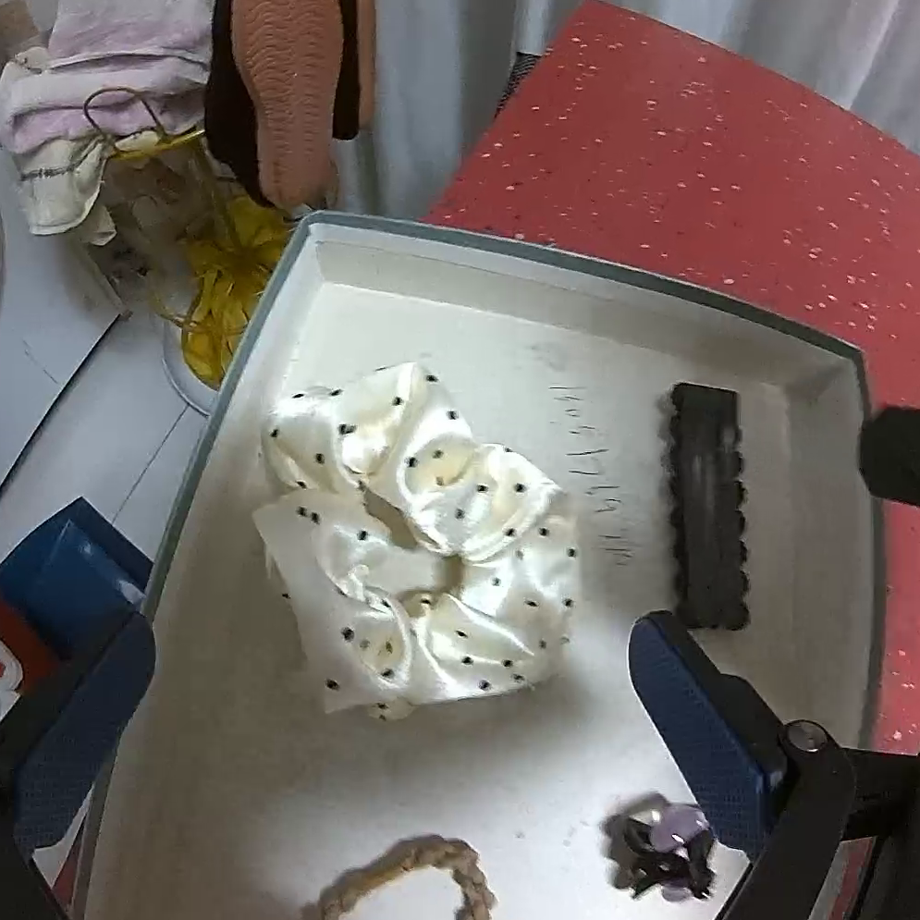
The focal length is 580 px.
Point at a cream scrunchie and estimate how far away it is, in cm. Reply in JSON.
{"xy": [458, 541], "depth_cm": 14.1}
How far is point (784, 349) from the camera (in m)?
0.171
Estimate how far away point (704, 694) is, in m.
0.075
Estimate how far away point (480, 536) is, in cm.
14.8
